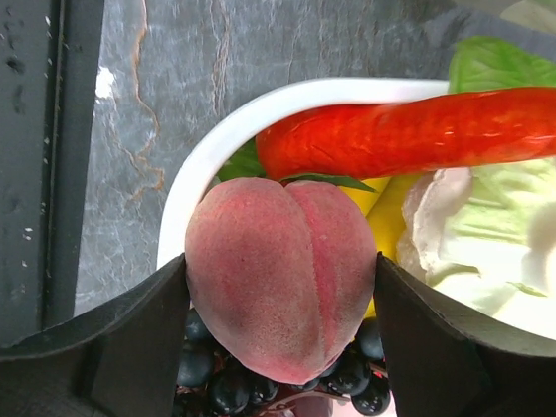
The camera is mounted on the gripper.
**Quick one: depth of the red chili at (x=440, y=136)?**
13.2 centimetres

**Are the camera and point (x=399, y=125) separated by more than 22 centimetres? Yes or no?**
No

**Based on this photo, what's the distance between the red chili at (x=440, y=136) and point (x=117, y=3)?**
16.3 centimetres

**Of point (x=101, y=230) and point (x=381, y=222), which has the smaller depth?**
Point (x=381, y=222)

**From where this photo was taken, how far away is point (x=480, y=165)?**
13.0 centimetres

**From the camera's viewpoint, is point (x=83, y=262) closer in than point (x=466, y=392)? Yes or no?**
No

